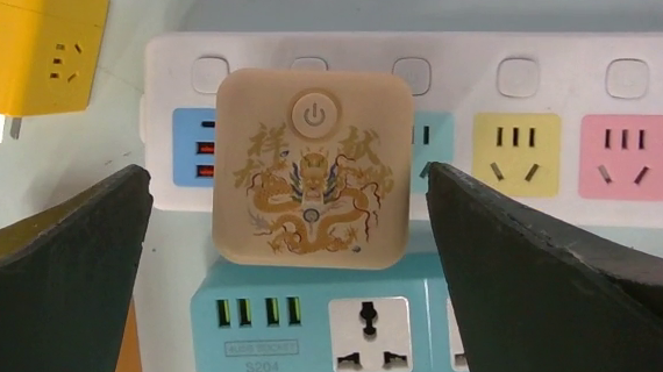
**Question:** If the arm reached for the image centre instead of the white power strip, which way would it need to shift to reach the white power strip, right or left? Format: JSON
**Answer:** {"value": "right"}

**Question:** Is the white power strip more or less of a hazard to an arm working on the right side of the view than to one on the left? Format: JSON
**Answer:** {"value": "more"}

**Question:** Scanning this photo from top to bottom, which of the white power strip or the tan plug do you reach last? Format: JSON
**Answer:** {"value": "the tan plug"}

